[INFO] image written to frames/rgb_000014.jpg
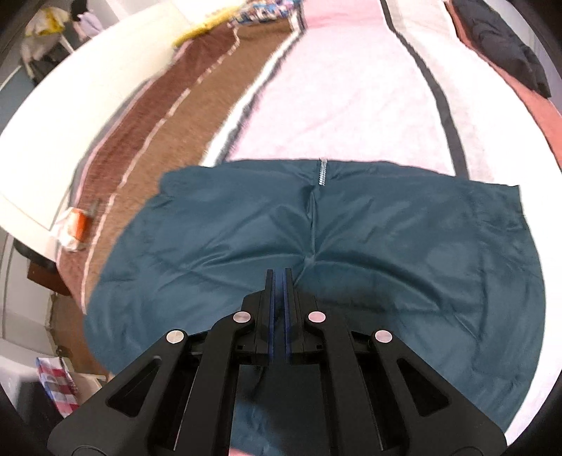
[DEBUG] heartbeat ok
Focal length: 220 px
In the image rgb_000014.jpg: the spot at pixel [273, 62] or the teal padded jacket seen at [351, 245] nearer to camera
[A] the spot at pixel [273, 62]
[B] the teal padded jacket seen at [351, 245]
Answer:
[B]
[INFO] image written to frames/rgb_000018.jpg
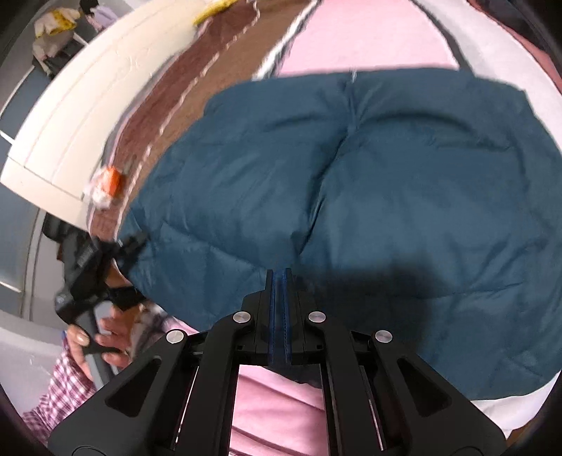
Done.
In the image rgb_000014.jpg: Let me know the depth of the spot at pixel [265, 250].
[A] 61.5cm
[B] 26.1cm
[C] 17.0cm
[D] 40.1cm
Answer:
[C]
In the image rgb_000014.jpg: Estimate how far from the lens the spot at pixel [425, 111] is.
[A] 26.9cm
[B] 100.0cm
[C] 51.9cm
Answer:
[A]
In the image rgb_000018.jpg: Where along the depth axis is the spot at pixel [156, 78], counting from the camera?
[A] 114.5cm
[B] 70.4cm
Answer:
[B]
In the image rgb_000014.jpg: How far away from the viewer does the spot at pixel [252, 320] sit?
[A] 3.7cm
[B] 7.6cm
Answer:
[B]
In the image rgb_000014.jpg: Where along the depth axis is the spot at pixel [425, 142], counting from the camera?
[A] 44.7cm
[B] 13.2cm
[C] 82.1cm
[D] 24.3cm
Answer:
[D]
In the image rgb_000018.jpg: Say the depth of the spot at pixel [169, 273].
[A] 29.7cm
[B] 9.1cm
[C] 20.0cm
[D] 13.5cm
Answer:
[C]
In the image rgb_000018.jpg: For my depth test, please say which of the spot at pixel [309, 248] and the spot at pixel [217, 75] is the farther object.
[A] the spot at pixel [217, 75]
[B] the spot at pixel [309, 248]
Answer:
[A]
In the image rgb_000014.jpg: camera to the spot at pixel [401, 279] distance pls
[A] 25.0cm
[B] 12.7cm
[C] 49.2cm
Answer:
[B]
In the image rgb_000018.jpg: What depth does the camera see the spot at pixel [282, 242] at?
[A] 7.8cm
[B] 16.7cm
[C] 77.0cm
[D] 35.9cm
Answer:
[B]
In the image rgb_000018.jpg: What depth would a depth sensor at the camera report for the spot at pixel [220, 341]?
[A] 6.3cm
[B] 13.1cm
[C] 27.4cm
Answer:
[A]
